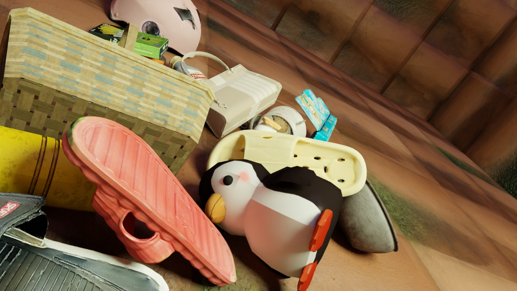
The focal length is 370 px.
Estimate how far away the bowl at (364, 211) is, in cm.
65.1
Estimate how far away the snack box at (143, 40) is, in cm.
81.0
